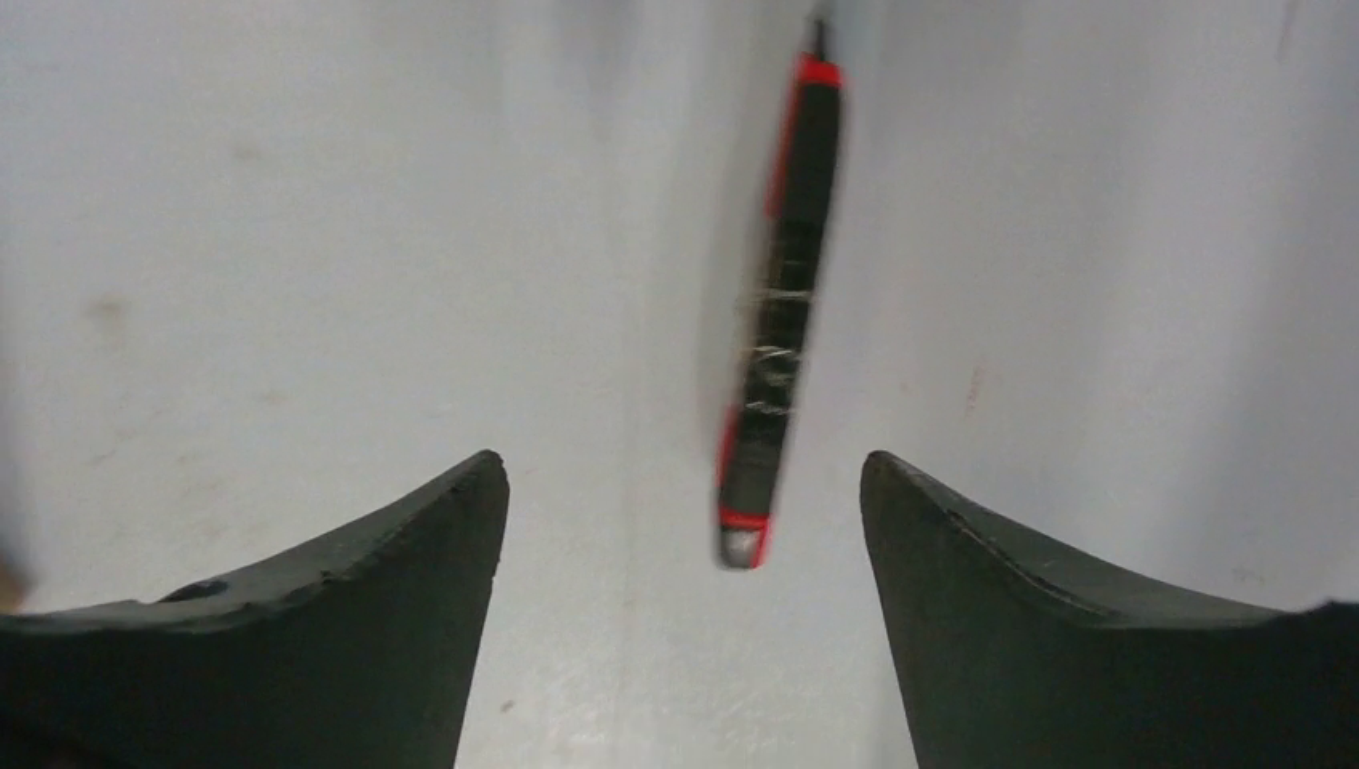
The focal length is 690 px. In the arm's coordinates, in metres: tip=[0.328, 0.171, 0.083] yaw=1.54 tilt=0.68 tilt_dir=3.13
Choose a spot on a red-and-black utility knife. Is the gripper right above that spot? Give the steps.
Red-and-black utility knife: at (808, 143)
Going straight down, the gripper lands at: (689, 389)
Gap right in the picture ≈ 0.034 m
Gap up in the picture ≈ 0.074 m
Picture right, in the arm's axes = (cos(yaw), sin(yaw)) = (cos(1.54), sin(1.54)) = (0.031, 1.000)
Picture up, in the arm's axes = (-sin(yaw), cos(yaw)) = (-1.000, 0.031)
Move = gap right × picture right + gap up × picture up = 0.034 × (0.031, 1.000) + 0.074 × (-1.000, 0.031) = (-0.073, 0.036) m
Target = tip + move = (0.328, 0.171) + (-0.073, 0.036) = (0.255, 0.207) m
Length of the move = √((-0.073)² + 0.036²) = 0.081 m
Lined up (within 0.02 m)? 0.081 ≥ 0.02, so no
